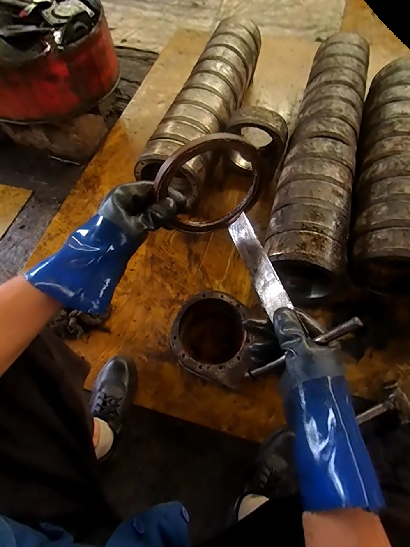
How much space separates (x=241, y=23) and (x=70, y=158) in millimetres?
909

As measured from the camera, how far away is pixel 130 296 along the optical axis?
0.901 metres

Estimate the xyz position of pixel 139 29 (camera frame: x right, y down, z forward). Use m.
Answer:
(-0.378, -1.412, 1.637)

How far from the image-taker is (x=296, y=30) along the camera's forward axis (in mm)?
1579

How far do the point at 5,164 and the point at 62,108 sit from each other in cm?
36.5

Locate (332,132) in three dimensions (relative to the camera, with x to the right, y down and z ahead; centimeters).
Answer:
(39.8, -43.8, 87.7)

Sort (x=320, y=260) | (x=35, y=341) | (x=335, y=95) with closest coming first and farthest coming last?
(x=35, y=341) < (x=320, y=260) < (x=335, y=95)

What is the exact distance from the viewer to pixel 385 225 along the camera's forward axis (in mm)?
747

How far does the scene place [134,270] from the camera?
0.935 m

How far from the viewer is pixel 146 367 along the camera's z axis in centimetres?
80.5

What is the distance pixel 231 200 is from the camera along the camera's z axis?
111.3cm

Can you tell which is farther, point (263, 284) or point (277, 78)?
point (277, 78)

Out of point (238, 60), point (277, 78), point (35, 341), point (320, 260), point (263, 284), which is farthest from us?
point (277, 78)

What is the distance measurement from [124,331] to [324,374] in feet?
2.197

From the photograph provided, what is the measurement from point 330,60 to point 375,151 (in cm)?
44.4

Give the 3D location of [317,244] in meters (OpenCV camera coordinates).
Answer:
(0.279, -0.071, 0.699)

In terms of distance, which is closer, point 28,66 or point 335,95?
point 28,66

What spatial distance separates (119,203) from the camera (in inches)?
13.96

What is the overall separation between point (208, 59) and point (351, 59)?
0.524 m

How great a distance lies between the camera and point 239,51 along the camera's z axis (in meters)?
1.085

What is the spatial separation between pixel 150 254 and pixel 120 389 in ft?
1.426

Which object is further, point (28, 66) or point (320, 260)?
point (28, 66)

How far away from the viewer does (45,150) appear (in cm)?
117.4
